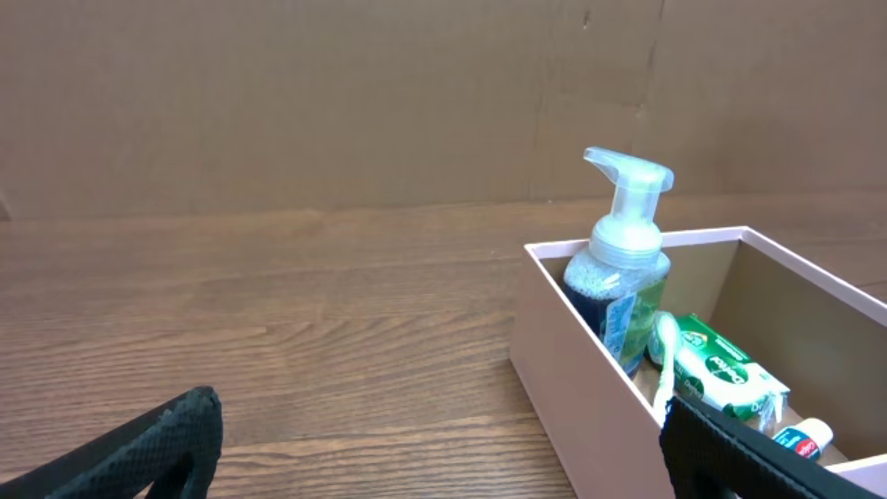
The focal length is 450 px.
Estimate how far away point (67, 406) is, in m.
0.31
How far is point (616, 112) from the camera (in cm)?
60.8
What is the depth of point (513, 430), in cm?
30.2
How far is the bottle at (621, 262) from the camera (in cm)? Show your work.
Physical span: about 6.1 cm
Opposite edges: (576, 255), (669, 271)
Apparent span = sqrt((669 - 576)^2 + (271 - 255)^2) = 94 px
Depth = focal length * physical span / apparent span = 450 * 6.1 / 94 = 29.2 cm
